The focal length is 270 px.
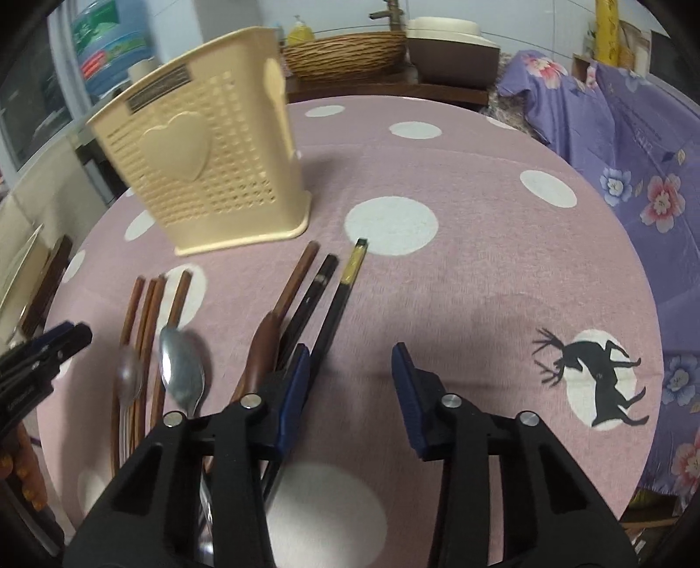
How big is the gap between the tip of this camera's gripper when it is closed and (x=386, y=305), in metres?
0.042

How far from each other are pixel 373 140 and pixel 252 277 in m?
0.228

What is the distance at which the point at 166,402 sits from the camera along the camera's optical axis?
0.132 m

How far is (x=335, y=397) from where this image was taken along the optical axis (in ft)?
0.421

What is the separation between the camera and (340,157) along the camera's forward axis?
0.912 feet

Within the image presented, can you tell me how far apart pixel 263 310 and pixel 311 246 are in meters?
0.056

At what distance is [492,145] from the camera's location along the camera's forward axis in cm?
27.5

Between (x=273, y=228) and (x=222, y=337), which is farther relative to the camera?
(x=273, y=228)

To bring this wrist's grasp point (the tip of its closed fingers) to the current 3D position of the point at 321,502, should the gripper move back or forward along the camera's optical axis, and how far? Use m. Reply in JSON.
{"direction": "back", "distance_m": 0.034}

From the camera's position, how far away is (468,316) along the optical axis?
0.146 m

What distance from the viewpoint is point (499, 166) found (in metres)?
0.242

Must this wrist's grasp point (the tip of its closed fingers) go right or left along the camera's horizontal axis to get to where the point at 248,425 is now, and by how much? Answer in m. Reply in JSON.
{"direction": "left", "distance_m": 0.031}

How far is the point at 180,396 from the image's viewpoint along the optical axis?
124 millimetres

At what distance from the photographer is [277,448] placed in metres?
0.063

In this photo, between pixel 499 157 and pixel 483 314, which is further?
pixel 499 157

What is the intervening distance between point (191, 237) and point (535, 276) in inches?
10.69

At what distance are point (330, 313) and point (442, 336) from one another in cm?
6.5

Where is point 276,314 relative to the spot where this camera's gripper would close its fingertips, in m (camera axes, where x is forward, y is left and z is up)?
(0.017, 0.043, 0.019)

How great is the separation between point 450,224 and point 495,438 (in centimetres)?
16.3

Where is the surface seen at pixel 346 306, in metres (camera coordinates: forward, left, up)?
(0.162, 0.003, -0.014)

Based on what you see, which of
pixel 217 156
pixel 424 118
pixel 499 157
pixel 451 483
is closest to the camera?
pixel 451 483

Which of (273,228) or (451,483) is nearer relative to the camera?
(451,483)

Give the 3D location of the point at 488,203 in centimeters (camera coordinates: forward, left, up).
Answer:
(20.5, -12.0, 6.9)

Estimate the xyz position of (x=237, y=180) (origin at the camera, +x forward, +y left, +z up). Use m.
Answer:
(0.161, 0.077, 0.069)

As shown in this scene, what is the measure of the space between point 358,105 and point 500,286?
1.376 ft

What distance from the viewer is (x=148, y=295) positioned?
18.4 centimetres

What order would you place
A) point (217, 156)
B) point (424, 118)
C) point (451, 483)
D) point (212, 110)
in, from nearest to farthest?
1. point (451, 483)
2. point (212, 110)
3. point (217, 156)
4. point (424, 118)
